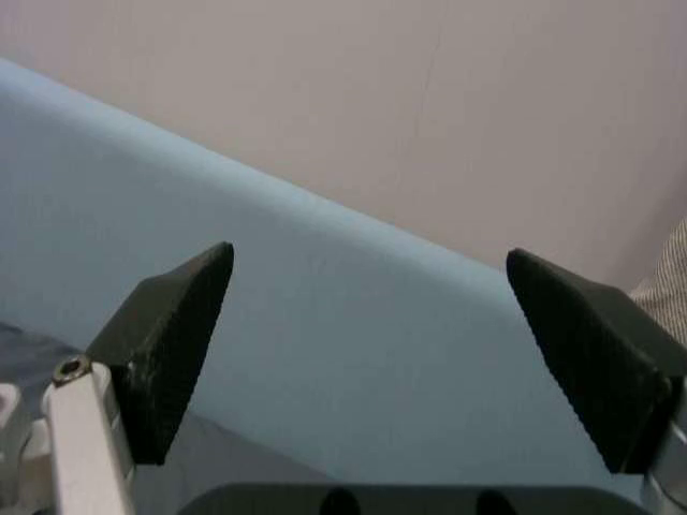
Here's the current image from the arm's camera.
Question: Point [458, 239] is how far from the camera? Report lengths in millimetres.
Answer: 753 millimetres

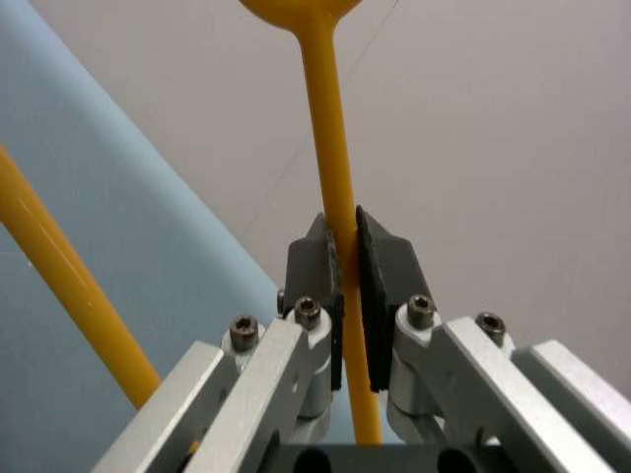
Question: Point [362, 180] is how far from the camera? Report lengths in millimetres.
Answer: 592 millimetres

